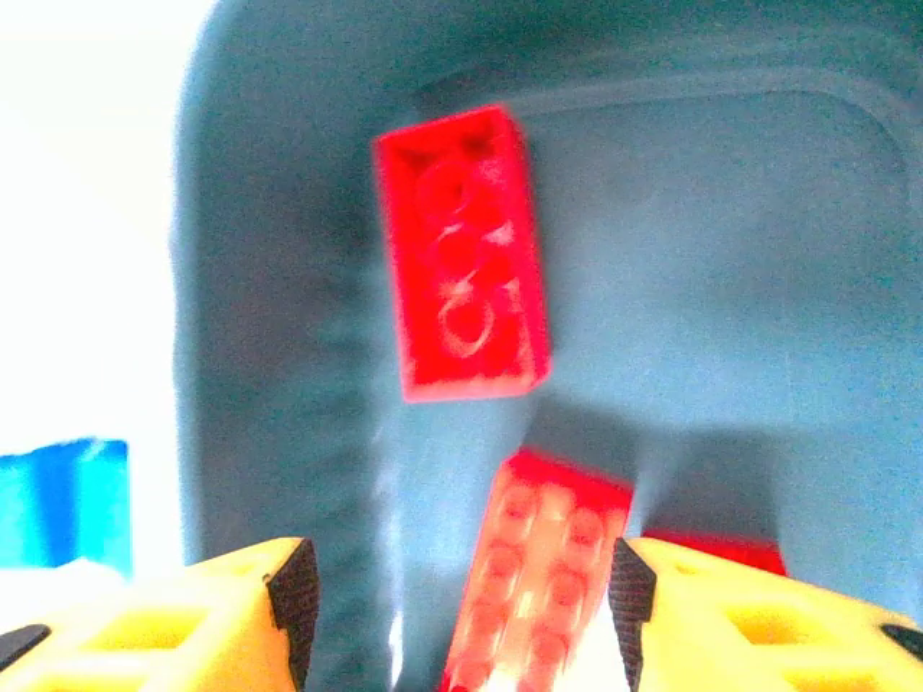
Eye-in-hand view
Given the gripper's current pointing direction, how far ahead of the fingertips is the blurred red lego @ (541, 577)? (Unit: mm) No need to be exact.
29
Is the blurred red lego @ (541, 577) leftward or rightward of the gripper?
right
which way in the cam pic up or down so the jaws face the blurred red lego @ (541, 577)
down
